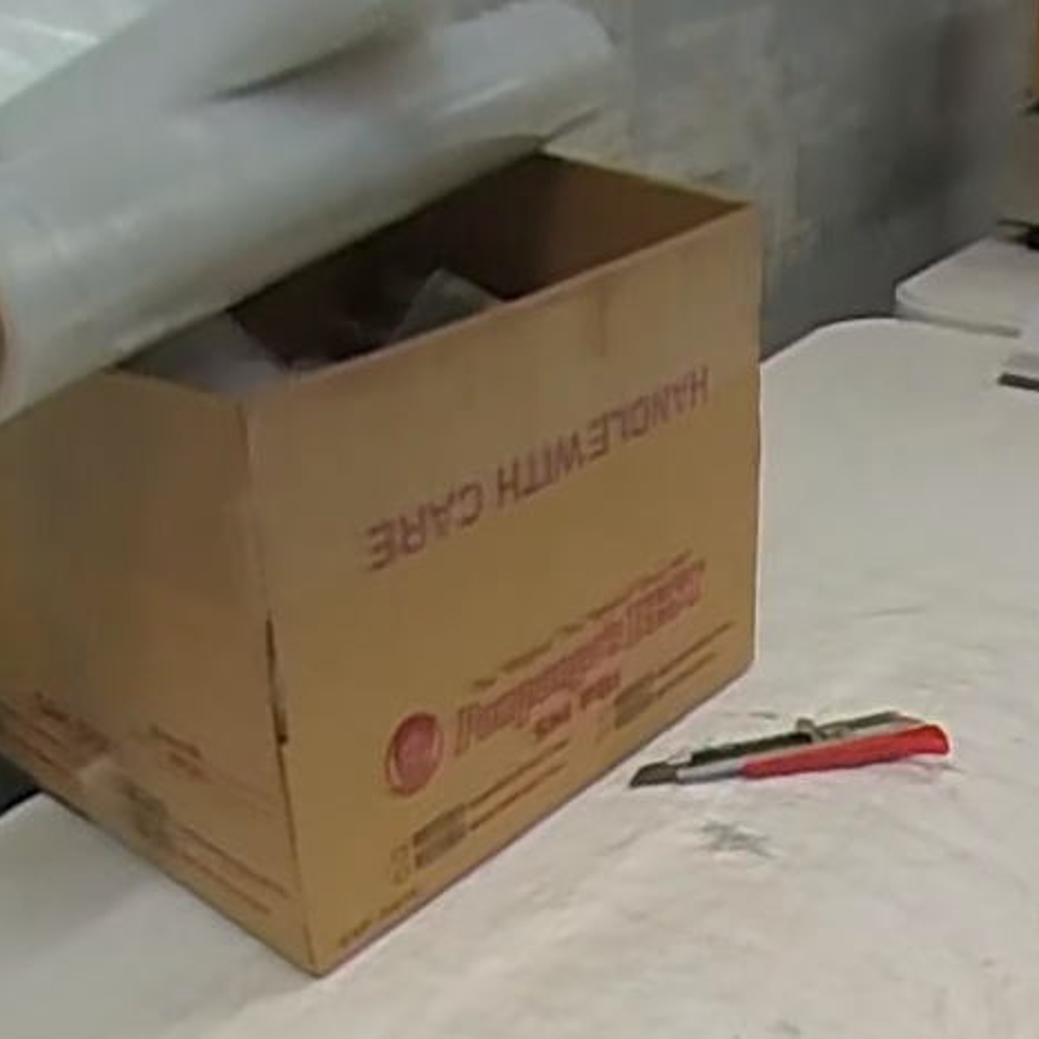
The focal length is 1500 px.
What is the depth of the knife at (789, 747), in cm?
84.3
